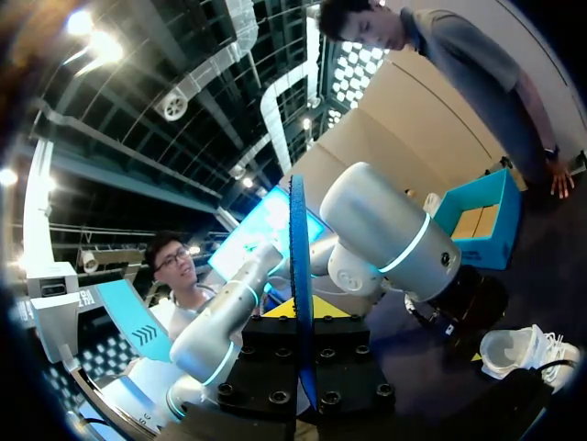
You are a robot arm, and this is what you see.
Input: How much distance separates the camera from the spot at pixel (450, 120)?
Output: 145.4 centimeters
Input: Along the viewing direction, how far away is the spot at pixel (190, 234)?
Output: 713.7 centimeters
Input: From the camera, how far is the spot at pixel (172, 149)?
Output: 463.0 centimeters
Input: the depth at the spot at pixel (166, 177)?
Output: 509.6 centimeters
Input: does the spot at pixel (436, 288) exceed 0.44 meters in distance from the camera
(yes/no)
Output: no
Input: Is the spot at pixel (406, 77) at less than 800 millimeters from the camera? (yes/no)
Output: no
